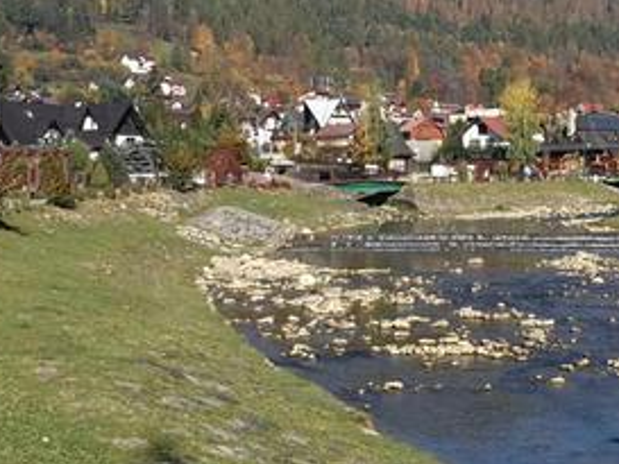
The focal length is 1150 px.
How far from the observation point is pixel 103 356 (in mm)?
22937

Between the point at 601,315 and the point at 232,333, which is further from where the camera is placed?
the point at 601,315

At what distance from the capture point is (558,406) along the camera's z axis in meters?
25.1

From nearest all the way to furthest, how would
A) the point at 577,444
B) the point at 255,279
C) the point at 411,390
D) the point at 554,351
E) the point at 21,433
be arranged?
the point at 21,433 → the point at 577,444 → the point at 411,390 → the point at 554,351 → the point at 255,279

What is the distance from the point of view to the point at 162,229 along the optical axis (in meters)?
61.7

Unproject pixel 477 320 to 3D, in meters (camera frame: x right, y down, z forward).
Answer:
(5.51, 2.89, 37.82)

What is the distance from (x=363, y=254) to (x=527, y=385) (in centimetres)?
3703

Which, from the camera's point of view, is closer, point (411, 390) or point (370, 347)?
point (411, 390)

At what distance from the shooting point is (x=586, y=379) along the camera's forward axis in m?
28.0

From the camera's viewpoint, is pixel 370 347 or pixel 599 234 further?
pixel 599 234

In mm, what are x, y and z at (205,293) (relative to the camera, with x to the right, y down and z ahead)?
(-3863, 2262, 44572)

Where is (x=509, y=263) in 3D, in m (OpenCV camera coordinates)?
(9.90, 1.59, 56.83)

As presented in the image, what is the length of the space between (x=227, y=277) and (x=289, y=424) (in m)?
31.5

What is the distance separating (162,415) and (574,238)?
2201 inches

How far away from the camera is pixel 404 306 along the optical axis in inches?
1610

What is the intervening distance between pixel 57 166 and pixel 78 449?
4799 centimetres

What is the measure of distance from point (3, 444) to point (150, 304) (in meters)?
20.0

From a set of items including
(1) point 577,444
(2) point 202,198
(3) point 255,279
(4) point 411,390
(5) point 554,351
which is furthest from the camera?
(2) point 202,198

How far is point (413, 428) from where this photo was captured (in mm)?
23277

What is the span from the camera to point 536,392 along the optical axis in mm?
26405

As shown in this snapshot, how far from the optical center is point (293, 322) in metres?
37.1

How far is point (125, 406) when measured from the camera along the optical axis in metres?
18.3

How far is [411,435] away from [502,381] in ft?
18.8
